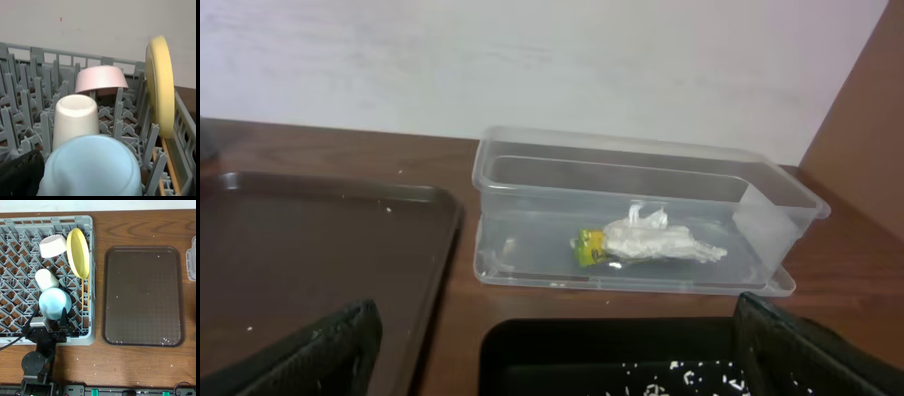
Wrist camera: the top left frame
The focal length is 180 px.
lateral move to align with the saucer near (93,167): left 28mm
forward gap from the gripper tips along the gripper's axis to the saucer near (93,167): 57mm
